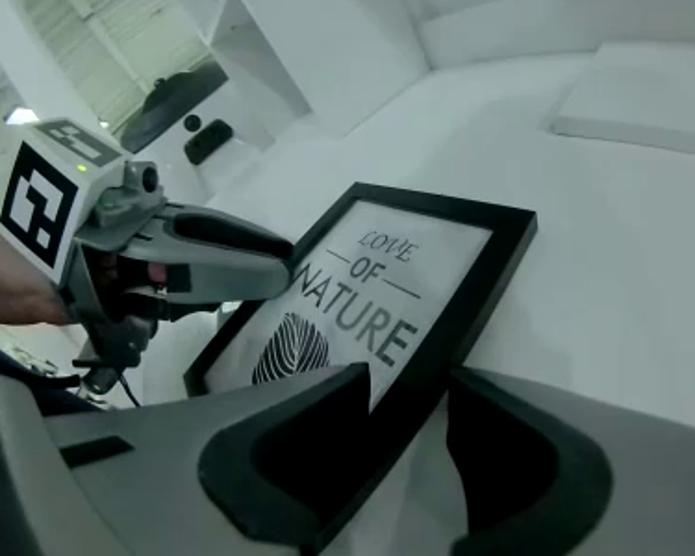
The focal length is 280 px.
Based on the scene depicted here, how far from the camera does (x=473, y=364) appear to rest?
11.9 centimetres

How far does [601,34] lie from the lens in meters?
0.15

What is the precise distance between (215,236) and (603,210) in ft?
0.84

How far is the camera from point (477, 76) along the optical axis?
270mm

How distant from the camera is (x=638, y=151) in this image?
0.10m

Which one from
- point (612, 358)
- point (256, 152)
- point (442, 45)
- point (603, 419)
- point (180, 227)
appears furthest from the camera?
point (256, 152)

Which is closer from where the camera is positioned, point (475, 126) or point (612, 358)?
point (612, 358)

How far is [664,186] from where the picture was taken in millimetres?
83

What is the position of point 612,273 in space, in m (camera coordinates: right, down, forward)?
(0.114, 0.003, 0.090)

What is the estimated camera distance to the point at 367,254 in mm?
165

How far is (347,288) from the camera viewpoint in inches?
6.38

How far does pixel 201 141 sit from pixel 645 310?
3.362 feet

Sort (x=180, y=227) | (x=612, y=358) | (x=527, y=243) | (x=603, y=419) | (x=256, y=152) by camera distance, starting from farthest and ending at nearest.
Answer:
(x=256, y=152) > (x=180, y=227) > (x=527, y=243) > (x=612, y=358) > (x=603, y=419)

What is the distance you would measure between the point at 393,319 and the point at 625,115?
0.644 feet

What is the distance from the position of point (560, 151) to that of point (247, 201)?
40.7 cm

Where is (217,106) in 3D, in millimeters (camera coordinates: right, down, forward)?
(-440, -523, 784)

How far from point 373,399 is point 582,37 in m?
0.41

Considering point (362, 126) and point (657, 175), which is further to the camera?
point (362, 126)

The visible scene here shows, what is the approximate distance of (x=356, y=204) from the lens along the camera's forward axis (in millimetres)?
200

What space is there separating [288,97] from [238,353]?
0.55 meters

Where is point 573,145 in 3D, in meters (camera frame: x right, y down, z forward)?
(0.148, -0.085, 0.133)

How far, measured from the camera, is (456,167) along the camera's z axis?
18.9cm

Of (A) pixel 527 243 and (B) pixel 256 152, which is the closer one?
(A) pixel 527 243
